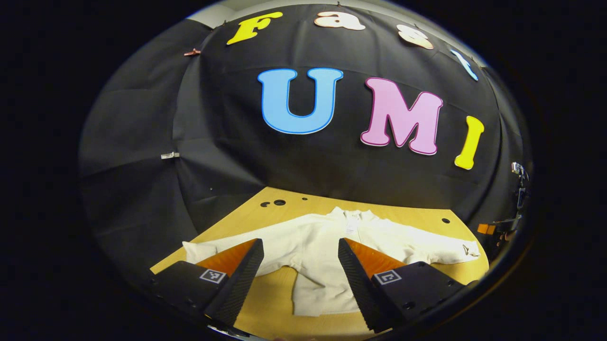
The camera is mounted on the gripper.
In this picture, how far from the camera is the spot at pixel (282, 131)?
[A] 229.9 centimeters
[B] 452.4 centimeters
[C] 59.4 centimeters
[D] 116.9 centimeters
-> C
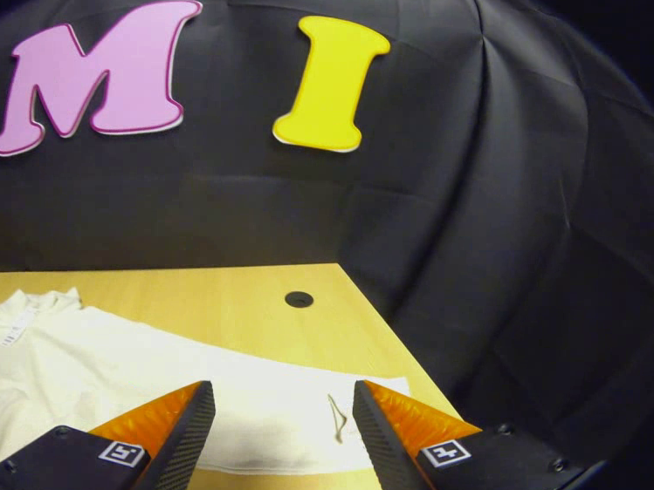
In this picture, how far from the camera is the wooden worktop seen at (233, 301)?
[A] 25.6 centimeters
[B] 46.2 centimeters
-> B
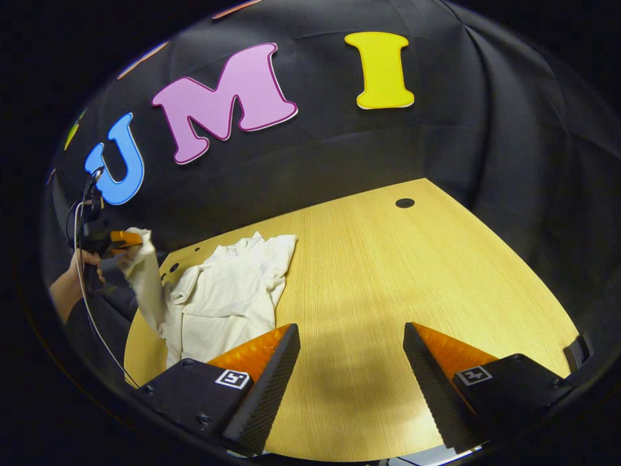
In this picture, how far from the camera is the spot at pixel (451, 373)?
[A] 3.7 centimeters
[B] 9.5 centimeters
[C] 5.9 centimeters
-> C
